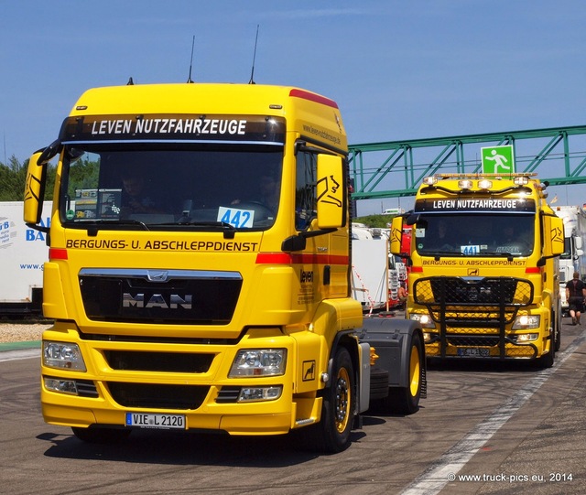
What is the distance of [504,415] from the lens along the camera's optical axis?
12.3 metres

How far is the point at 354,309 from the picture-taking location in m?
10.5

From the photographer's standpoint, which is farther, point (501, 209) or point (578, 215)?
point (578, 215)

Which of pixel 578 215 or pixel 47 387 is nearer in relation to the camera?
pixel 47 387

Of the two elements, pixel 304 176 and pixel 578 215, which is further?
pixel 578 215

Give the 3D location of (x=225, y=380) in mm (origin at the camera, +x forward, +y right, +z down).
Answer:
(8680, -535, 1056)

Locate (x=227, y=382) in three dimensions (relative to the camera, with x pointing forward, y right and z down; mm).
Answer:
(8680, -521, 1070)

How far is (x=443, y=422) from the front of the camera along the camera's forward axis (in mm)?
11859

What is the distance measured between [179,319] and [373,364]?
3897 millimetres

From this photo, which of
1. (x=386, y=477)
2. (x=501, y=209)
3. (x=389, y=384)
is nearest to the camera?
(x=386, y=477)

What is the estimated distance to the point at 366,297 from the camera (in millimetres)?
39906

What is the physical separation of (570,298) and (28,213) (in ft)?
83.7

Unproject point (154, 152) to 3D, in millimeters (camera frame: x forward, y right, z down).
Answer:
(9141, -1162, -797)

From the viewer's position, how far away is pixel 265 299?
8.69m

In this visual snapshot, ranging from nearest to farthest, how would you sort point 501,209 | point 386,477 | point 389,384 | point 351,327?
1. point 386,477
2. point 351,327
3. point 389,384
4. point 501,209

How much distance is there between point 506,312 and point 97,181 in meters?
10.0

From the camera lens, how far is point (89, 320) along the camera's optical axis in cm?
892

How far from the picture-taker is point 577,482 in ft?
27.3

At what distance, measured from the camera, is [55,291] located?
9.05 m

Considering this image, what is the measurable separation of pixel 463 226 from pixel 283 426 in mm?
10225

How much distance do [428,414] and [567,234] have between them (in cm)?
2429

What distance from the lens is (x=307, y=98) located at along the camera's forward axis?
9.68 meters

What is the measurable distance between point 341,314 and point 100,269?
2.28m
